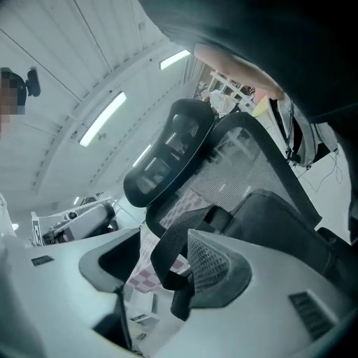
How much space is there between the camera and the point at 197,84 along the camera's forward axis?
391.4 centimetres

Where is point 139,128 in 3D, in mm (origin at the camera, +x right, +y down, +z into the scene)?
(-1232, -1644, 3035)

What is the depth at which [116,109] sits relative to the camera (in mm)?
1907

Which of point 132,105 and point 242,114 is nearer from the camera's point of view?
point 242,114

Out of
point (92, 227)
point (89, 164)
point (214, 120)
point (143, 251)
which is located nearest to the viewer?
point (92, 227)

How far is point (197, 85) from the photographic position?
3922 millimetres

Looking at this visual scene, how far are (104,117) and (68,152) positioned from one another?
1079mm

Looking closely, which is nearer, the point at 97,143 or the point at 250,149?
the point at 250,149

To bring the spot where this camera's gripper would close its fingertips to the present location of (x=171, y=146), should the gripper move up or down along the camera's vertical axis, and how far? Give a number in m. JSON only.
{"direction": "up", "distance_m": 0.150}

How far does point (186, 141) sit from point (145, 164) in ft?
0.498

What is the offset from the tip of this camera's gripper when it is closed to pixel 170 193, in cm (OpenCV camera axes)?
(-0.3, -0.3, 25.3)

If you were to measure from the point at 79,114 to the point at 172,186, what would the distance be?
1.949 meters

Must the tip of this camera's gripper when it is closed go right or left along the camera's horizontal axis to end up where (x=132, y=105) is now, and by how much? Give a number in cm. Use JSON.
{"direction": "left", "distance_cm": 112.9}

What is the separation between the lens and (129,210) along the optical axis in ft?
14.629

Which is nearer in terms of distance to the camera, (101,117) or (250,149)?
(250,149)

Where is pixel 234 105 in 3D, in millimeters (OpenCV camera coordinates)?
(1254, -1577, 1939)

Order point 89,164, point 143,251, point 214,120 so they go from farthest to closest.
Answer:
point 89,164
point 143,251
point 214,120

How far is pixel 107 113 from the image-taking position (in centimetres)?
137.2

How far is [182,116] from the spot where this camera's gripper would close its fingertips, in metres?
0.274

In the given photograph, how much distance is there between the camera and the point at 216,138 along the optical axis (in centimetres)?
29.3

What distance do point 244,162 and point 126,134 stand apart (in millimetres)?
3535

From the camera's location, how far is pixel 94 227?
0.104 meters

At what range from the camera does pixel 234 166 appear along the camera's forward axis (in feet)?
1.004

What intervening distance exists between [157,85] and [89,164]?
2.990 meters

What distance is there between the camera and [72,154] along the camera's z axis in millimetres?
1544

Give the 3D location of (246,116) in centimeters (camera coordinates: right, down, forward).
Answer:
(20.7, -18.1, 26.6)

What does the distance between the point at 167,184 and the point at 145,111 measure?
355.3 cm
